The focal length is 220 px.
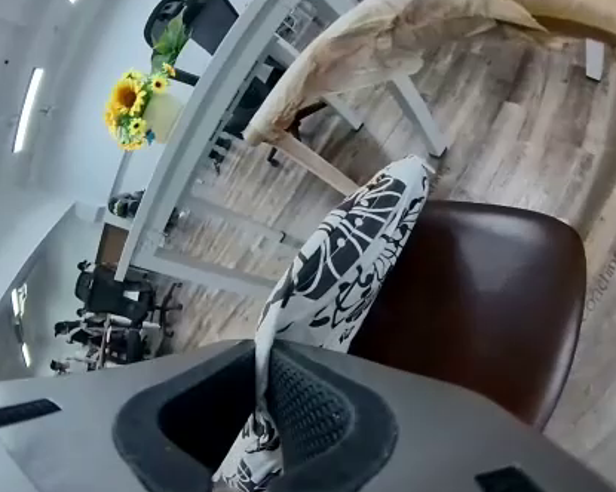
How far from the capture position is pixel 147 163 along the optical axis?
355.4cm

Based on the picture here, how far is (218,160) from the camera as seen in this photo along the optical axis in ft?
9.406

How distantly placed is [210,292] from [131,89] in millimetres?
1740

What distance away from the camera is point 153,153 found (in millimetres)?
3510

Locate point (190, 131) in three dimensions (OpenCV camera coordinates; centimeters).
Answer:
(-22.2, -22.6, 36.7)

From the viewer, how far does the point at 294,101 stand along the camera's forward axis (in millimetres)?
228

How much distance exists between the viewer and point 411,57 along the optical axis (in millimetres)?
155

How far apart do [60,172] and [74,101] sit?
1436 mm

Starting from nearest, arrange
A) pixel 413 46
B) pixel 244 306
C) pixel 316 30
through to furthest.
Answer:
pixel 413 46, pixel 244 306, pixel 316 30

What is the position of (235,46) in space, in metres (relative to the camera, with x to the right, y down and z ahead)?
(-0.117, -0.367, 0.311)

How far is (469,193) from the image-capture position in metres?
0.679

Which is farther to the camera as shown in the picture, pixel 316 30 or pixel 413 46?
pixel 316 30

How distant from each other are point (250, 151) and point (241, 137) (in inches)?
36.75

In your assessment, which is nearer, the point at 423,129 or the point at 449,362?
the point at 449,362

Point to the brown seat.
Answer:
(483, 289)

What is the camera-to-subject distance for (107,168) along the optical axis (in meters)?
3.111

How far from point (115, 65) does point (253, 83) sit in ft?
12.779

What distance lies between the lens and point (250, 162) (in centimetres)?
202.6
